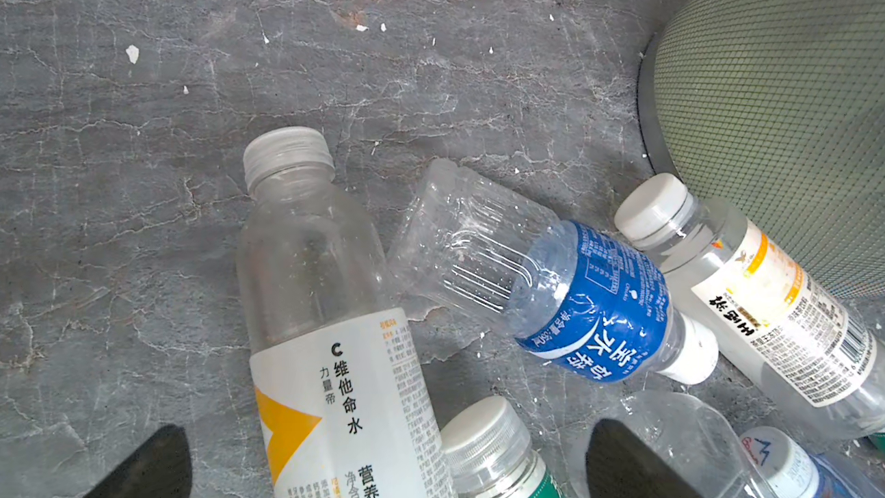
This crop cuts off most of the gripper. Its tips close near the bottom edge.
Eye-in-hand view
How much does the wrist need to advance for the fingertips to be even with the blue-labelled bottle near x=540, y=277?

9.9 centimeters.

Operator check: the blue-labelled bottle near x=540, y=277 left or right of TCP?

Right.

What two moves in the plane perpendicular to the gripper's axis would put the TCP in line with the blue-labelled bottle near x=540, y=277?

Right by 6.5 centimeters and down by 3.1 centimeters.

